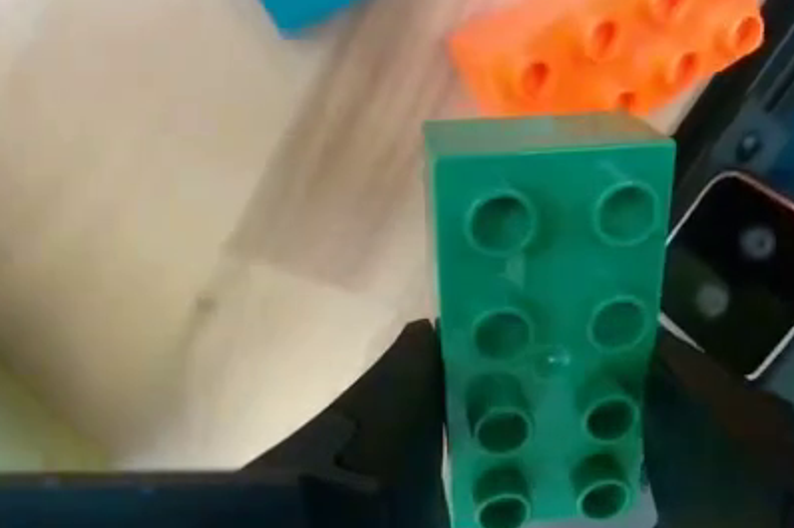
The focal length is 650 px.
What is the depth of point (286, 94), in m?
0.13
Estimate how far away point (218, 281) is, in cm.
14.7
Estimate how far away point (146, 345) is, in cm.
14.7
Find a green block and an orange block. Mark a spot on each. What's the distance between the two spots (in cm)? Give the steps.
Green block: at (547, 188), depth ≈ 7.9 cm
Orange block: at (641, 20), depth ≈ 13.2 cm
Offset across the image ≈ 4.7 cm
Depth offset = 13.2 - 7.9 = 5.3 cm
Distance = sqrt(offset across the image^2 + depth offset^2) = sqrt(4.7^2 + 5.3^2) = 7.1 cm
